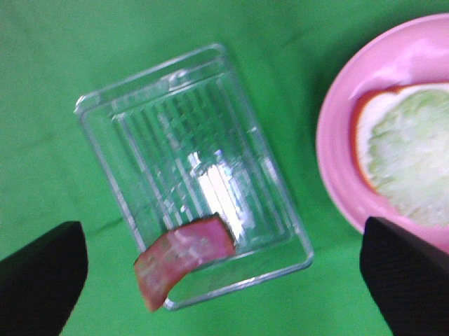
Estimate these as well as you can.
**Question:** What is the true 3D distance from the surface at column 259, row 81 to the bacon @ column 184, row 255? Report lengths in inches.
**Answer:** Somewhere around 7.0 in.

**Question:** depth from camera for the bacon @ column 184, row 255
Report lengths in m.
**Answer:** It's about 0.329 m away.

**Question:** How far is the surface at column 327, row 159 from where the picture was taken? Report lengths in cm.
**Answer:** Depth: 30.1 cm.

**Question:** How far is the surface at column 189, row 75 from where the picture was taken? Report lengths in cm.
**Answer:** Close to 32.0 cm.

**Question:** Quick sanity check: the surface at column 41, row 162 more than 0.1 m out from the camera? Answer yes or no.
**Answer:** yes

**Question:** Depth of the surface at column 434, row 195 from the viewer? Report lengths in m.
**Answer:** Approximately 0.292 m.

